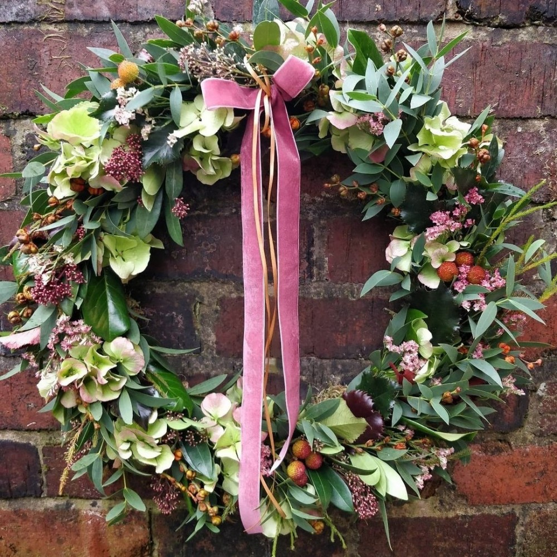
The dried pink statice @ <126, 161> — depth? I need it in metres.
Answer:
0.559 meters.
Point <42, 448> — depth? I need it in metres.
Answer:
0.658 meters.
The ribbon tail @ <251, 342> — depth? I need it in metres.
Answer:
0.577 meters.
